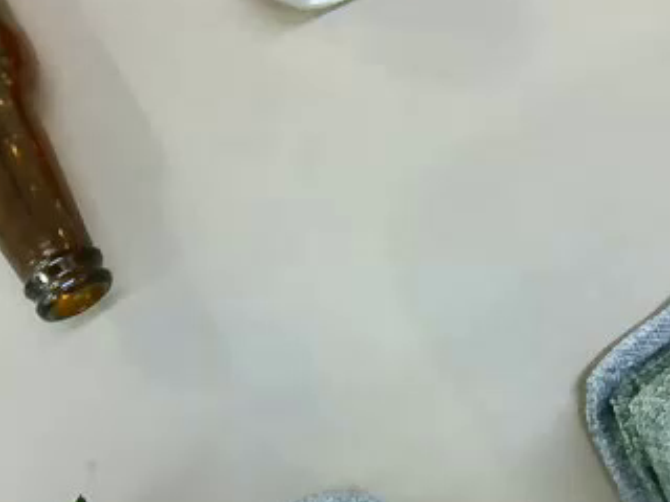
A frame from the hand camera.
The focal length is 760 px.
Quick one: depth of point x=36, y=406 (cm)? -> Maybe 24.0 centimetres.
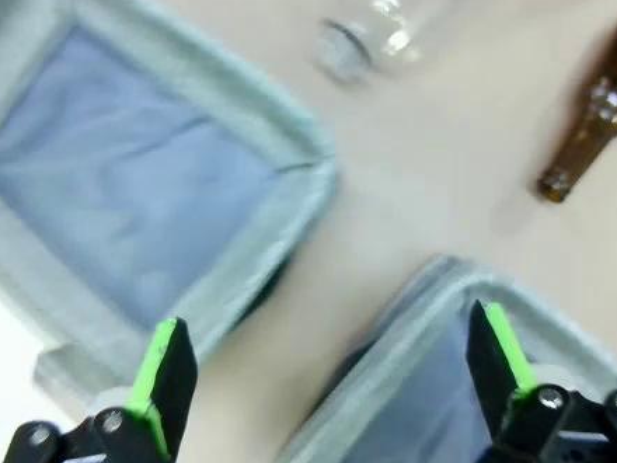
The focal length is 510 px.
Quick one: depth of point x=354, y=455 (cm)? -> Maybe 35.6 centimetres.
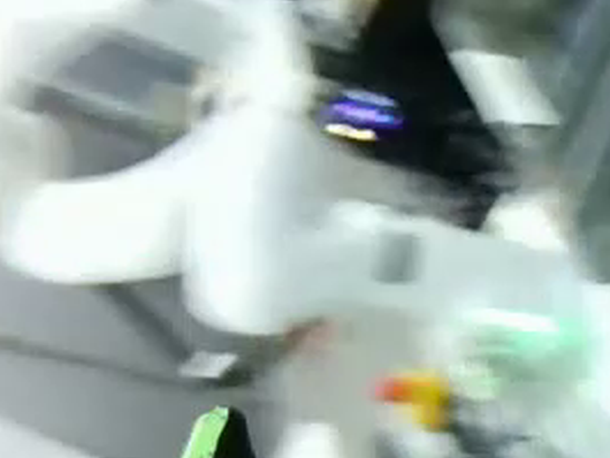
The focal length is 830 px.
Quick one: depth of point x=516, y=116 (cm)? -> Maybe 70.8 centimetres.
